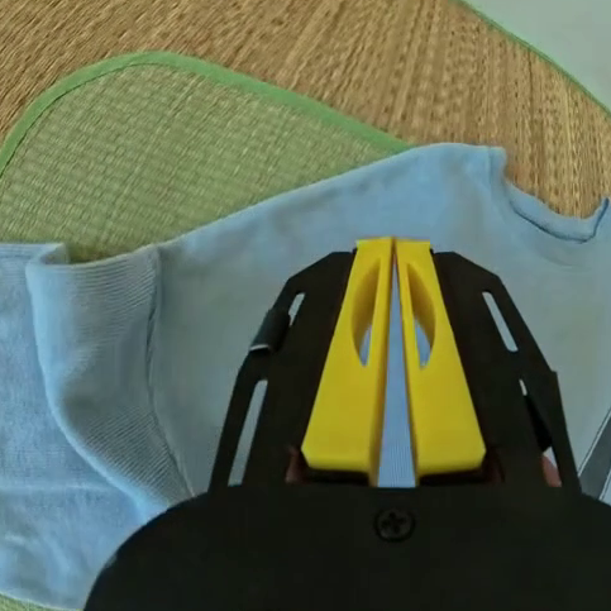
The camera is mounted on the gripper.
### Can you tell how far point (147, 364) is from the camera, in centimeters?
20.3 cm

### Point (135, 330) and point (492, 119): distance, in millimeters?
386 mm

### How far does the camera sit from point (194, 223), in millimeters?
228 mm

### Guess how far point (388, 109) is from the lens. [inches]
11.0 in

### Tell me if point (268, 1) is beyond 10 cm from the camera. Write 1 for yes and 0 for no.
1

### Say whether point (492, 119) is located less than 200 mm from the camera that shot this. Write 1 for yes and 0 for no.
0

